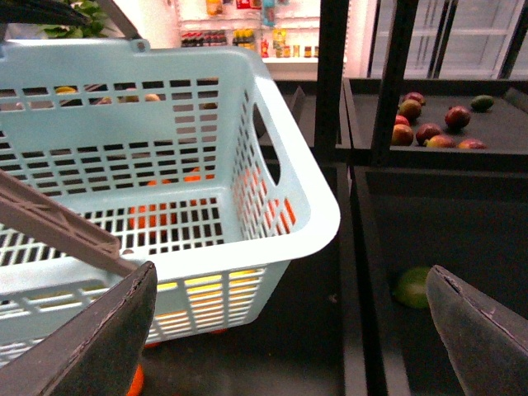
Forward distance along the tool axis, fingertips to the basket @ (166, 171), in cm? ~33.1 cm.
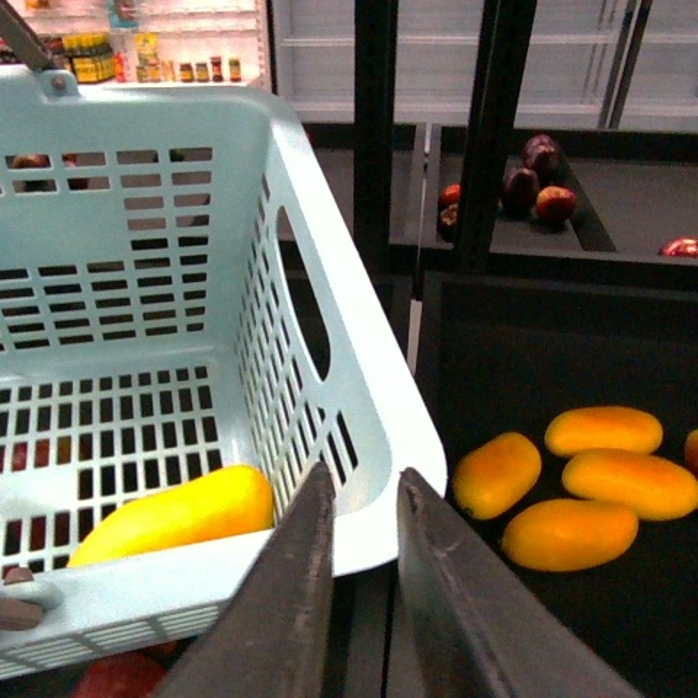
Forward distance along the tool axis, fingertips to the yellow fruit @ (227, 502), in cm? ~15.5 cm.
